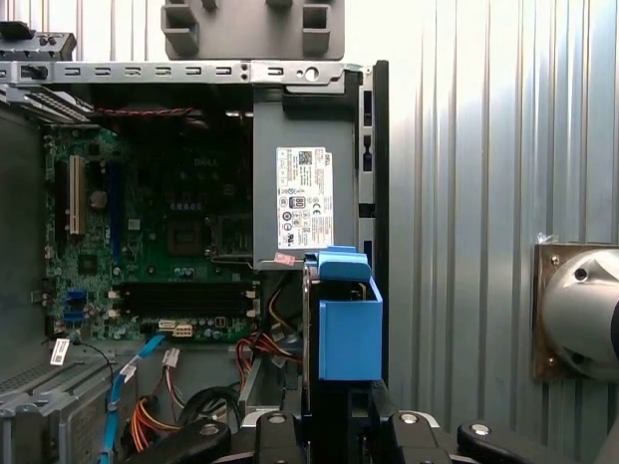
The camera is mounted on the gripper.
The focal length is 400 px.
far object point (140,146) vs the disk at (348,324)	point (140,146)
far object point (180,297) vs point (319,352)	point (180,297)
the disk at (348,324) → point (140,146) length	15.6 in
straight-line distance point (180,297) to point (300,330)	5.4 in
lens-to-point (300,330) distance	17.6 in
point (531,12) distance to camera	18.4 in
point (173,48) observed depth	17.5 in
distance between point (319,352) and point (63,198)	16.6 in
